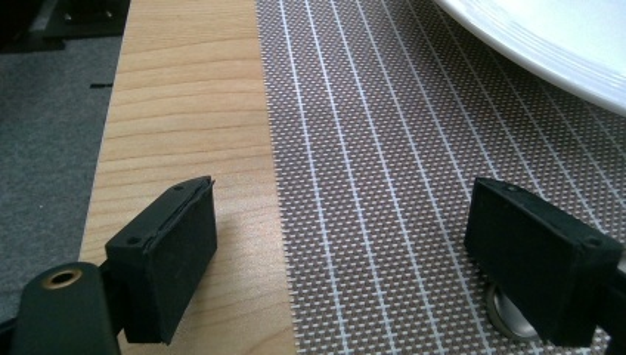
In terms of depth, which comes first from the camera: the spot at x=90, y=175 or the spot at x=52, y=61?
In this photo, of the spot at x=90, y=175 and the spot at x=52, y=61, the one closer to the camera is the spot at x=90, y=175.
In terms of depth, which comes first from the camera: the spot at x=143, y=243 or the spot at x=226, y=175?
In this photo, of the spot at x=143, y=243 and the spot at x=226, y=175, the one closer to the camera is the spot at x=143, y=243.
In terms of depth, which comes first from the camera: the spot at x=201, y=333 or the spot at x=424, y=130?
In this photo, of the spot at x=201, y=333 and the spot at x=424, y=130, the one closer to the camera is the spot at x=201, y=333.
